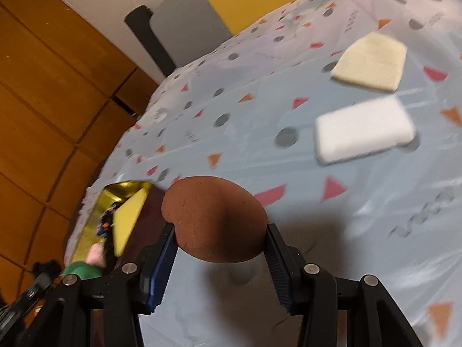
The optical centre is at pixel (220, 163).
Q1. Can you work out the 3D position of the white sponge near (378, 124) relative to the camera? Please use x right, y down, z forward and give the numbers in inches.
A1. (5.6, -1.7, 5.7)

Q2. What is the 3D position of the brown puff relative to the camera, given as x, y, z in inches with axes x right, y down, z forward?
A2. (0.0, 0.9, 4.0)

